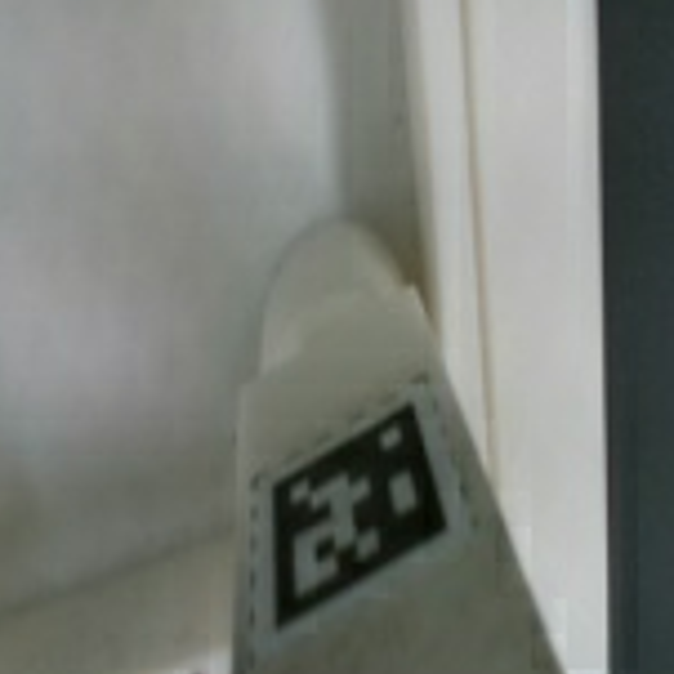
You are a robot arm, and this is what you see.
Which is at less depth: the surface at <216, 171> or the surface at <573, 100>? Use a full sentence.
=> Checking the surface at <216, 171> against the surface at <573, 100>, the one with less depth is the surface at <573, 100>.
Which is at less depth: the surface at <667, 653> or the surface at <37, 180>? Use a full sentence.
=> Checking the surface at <667, 653> against the surface at <37, 180>, the one with less depth is the surface at <37, 180>.
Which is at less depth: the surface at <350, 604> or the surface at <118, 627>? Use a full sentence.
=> Checking the surface at <350, 604> against the surface at <118, 627>, the one with less depth is the surface at <350, 604>.
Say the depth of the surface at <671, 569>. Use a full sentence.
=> Along the camera's viewing axis, the surface at <671, 569> is 0.18 metres out.
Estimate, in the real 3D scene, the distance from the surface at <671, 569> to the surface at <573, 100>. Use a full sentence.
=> The estimated distance from the surface at <573, 100> to the surface at <671, 569> is 0.09 metres.
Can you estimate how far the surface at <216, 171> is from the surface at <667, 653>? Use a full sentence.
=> The surface at <667, 653> and the surface at <216, 171> are 0.13 metres apart.
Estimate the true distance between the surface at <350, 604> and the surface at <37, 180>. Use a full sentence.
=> Measured in 3D, the distance from the surface at <350, 604> to the surface at <37, 180> is 0.09 metres.
